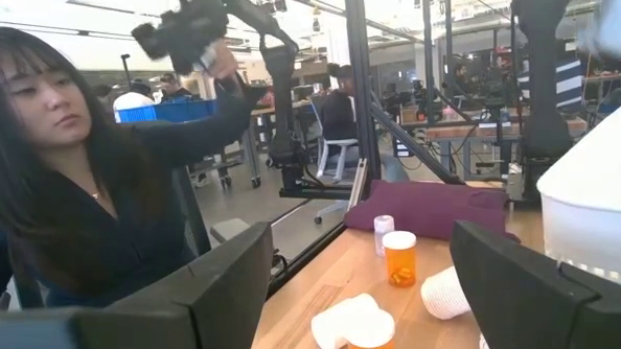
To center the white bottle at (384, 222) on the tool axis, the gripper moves 3 in right and 8 in down.
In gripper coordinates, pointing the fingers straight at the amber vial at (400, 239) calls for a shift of 3 in right and 7 in down.
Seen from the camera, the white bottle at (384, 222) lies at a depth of 21 in.
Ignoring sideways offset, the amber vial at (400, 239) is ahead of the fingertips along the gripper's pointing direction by 12 in.
